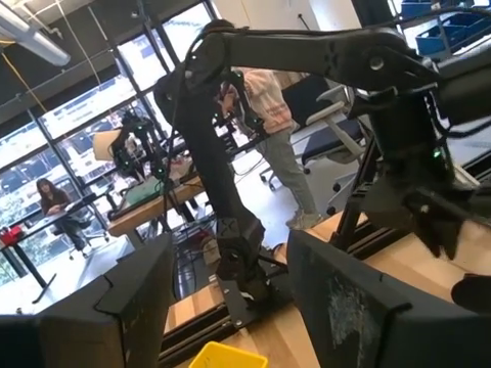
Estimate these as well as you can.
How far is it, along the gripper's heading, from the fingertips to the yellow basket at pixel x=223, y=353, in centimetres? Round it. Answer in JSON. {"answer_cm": 26}
